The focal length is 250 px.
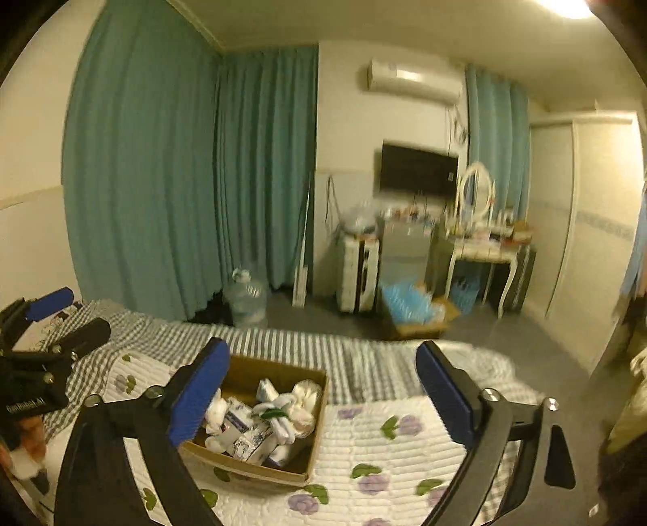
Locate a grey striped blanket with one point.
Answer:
(303, 344)

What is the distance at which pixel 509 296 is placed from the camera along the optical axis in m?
1.85

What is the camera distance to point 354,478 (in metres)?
0.29

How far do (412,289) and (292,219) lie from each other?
1.18 metres

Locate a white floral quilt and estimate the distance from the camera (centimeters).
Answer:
(384, 445), 33.4 centimeters

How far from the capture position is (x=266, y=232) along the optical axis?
2.17 metres

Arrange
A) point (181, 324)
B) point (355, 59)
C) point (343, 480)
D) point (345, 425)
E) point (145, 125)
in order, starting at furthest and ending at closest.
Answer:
point (355, 59) → point (145, 125) → point (181, 324) → point (345, 425) → point (343, 480)

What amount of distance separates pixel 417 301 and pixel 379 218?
670 millimetres

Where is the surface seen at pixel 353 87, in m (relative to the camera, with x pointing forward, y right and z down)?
(1.694, 0.254, -1.569)

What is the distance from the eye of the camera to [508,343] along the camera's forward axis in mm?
1491

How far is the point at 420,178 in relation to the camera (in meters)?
1.87

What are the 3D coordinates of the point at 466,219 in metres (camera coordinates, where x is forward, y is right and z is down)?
(1.897, 1.252, -0.454)

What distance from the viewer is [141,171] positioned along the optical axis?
100.7 cm

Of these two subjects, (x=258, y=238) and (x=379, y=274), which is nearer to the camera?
(x=379, y=274)

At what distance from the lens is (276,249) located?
2213mm

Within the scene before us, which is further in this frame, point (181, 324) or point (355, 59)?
point (355, 59)

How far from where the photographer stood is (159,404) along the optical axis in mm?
64

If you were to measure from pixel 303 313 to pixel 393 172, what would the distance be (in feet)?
4.51

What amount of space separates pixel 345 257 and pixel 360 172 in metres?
0.76

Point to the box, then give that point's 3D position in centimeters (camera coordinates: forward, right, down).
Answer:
[283, 474], at (23.0, -4.9, 25.0)
